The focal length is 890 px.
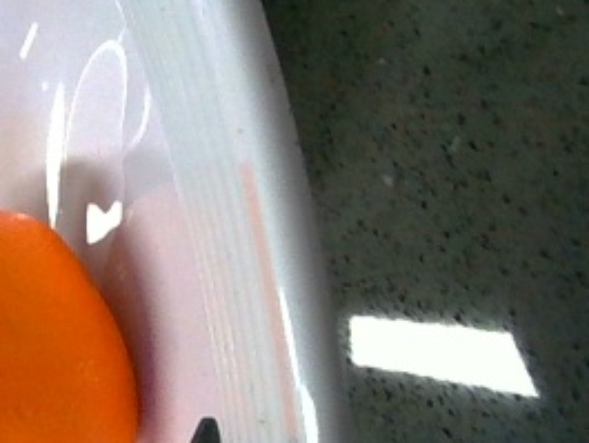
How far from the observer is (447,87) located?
238 mm

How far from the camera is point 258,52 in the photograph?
6.6 centimetres

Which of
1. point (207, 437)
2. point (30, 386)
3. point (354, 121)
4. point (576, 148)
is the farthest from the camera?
point (354, 121)

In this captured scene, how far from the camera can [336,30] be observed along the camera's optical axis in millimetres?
274

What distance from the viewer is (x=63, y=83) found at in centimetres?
17.8

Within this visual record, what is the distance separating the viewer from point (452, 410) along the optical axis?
24.7cm

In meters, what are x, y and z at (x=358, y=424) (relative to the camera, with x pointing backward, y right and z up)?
(-0.281, 0.019, -0.063)

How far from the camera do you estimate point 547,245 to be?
0.708 ft

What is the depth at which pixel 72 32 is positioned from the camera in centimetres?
16.8

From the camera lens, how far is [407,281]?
0.844 feet

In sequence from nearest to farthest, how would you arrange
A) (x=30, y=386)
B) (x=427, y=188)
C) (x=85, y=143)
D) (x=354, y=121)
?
1. (x=30, y=386)
2. (x=85, y=143)
3. (x=427, y=188)
4. (x=354, y=121)

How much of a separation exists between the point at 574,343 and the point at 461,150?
56mm

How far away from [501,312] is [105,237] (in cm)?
10.7

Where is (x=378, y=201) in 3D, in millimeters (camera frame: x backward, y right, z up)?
(-266, 24, 6)

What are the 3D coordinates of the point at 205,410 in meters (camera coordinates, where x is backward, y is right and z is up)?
(-0.151, -0.015, -0.032)

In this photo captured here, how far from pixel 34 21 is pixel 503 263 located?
0.127 meters

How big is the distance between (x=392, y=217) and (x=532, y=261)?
0.166 feet

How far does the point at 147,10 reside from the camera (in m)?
0.086

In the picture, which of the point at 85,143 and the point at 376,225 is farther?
the point at 376,225

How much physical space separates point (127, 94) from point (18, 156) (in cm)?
5.5

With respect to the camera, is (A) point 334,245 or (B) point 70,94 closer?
(B) point 70,94

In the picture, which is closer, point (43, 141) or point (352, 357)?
point (43, 141)
